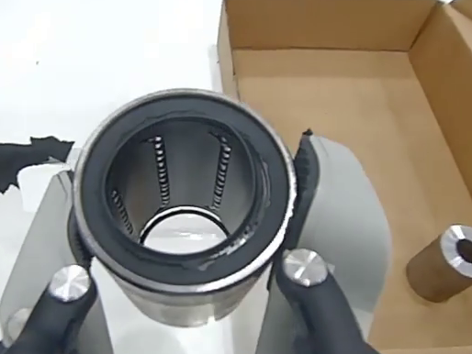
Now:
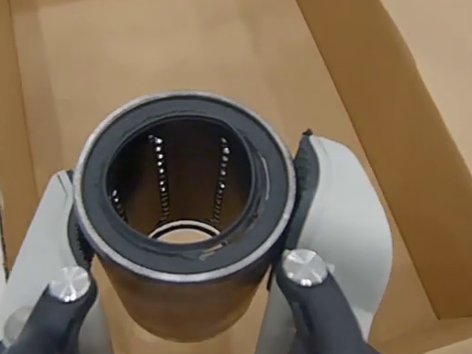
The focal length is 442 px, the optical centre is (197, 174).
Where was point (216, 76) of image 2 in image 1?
[368, 146]
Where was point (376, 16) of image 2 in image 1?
out of view
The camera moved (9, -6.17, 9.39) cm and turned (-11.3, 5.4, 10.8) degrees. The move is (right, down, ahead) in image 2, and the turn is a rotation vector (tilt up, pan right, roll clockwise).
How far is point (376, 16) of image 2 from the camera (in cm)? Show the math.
In image 1: out of view, so can't triangulate
Depth ~ 24.5 cm
